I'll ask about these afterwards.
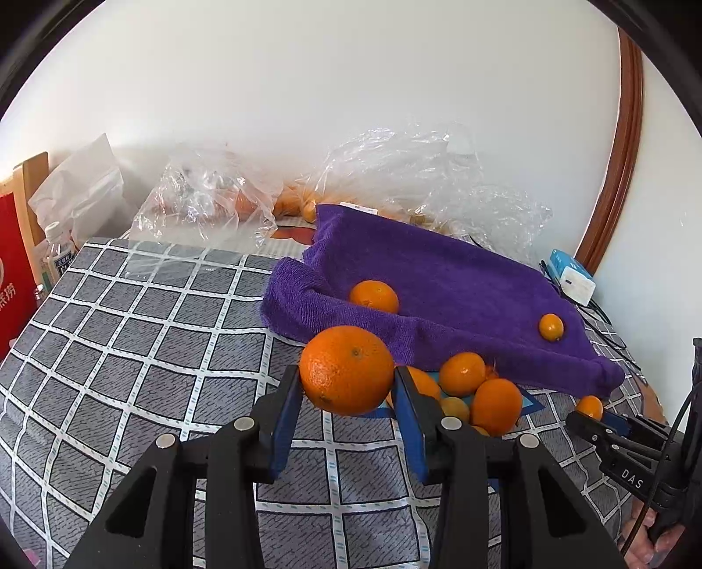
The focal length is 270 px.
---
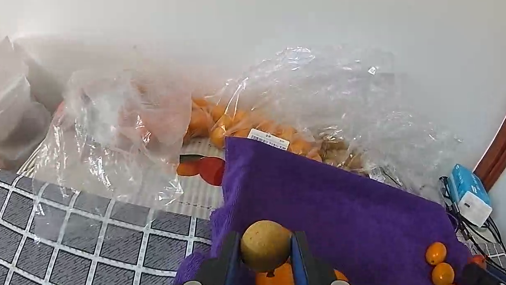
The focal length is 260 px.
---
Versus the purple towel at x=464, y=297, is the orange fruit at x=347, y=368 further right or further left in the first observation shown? left
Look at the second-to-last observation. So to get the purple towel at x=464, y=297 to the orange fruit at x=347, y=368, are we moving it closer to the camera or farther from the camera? closer
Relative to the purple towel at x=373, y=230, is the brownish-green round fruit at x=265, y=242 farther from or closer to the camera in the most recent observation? closer
